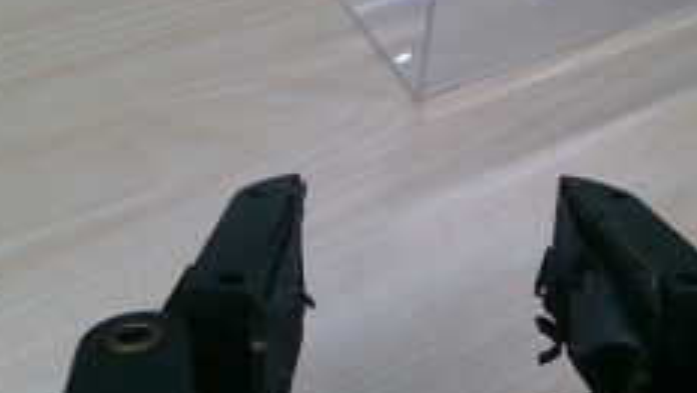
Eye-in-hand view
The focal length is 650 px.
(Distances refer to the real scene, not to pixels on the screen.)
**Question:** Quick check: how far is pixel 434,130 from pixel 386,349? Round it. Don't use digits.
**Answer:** Seven centimetres

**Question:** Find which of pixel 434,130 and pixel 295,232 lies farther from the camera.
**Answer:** Pixel 434,130

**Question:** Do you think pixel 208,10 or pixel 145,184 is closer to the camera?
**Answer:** Pixel 145,184

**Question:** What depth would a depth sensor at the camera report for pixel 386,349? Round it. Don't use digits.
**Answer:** Sixteen centimetres

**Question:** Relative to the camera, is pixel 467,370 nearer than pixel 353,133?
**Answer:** Yes

